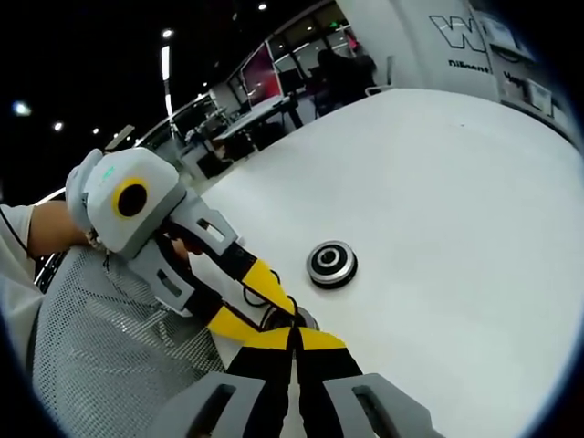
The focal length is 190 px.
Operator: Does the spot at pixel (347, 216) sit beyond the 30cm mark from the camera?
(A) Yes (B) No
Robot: B
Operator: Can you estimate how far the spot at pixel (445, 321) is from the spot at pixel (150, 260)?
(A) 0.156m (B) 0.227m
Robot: B
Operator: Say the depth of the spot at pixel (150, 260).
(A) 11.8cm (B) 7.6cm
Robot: A
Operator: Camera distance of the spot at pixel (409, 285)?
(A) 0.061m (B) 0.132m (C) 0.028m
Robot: B
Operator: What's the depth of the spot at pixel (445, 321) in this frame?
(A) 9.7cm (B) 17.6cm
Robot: A
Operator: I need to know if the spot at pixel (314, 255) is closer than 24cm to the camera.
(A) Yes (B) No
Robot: A
